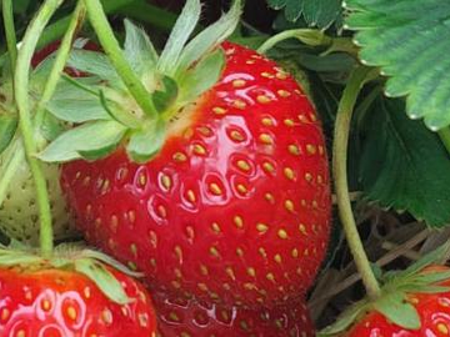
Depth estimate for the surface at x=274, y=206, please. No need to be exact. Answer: 34 centimeters
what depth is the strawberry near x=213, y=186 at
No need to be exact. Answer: 33 centimeters
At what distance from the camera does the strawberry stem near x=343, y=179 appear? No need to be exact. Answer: 36 centimeters
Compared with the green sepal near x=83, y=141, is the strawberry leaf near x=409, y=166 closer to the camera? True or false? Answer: false
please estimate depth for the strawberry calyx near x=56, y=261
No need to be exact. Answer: 32 centimeters
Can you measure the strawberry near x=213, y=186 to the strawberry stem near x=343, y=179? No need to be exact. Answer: 3 centimeters
